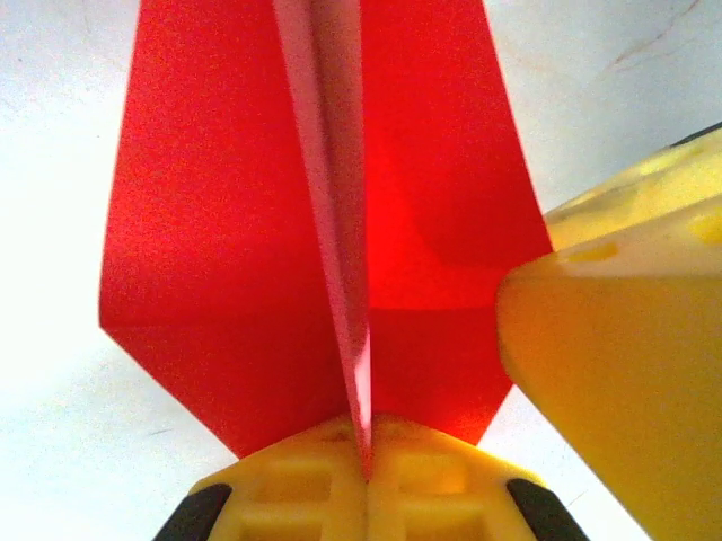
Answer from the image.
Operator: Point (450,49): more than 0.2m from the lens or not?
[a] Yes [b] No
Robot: b
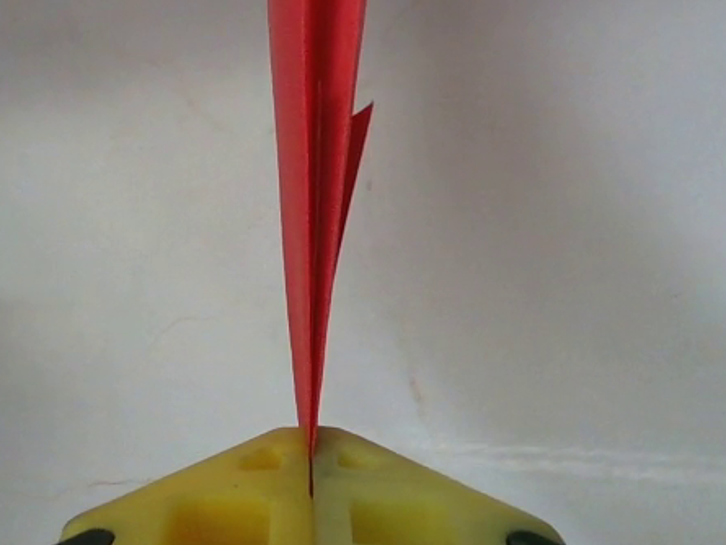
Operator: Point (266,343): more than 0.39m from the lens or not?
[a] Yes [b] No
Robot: b
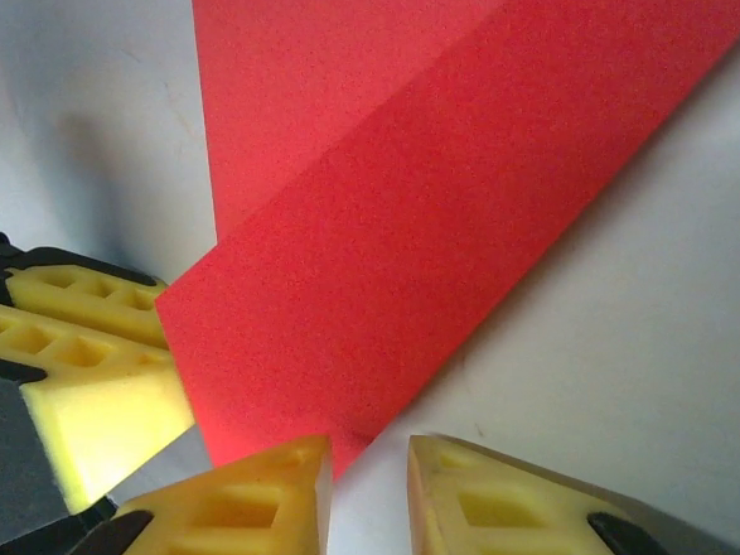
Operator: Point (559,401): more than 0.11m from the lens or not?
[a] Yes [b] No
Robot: b
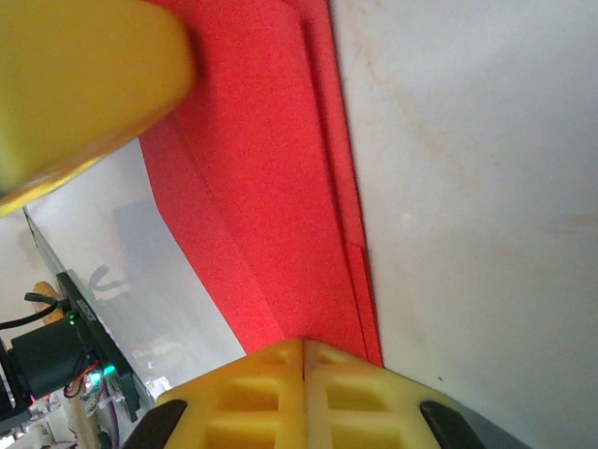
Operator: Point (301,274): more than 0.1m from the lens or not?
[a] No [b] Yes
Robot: a
